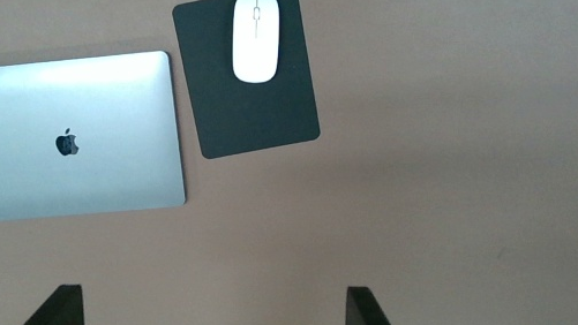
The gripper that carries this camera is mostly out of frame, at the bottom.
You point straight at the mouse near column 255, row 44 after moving 0.03 m right and 0.15 m up.
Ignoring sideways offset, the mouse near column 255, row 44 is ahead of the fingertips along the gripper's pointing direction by 0.42 m.
